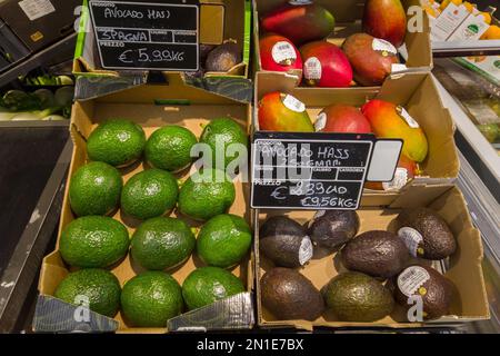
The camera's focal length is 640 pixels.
[request] How far back from the lens is the price sign holder near (318, 169)?
[reply] 0.832 meters
[request] How wide is the dark brown avocado near (376, 254), for grasping purposes?
[reply] 0.065 meters
[request] closer to camera: the mango near (397, 127) or the green avocado near (93, 241)?
[reply] the green avocado
[request] Is the green avocado near (93, 241) small enough across to fit a 0.17 meters opening? Reply YES or NO.
[reply] YES
[request] depth from camera for the dark brown avocado near (376, 254)
[reply] 0.900 meters
[request] How long is the dark brown avocado near (376, 254) in reality?
[reply] 0.098 meters
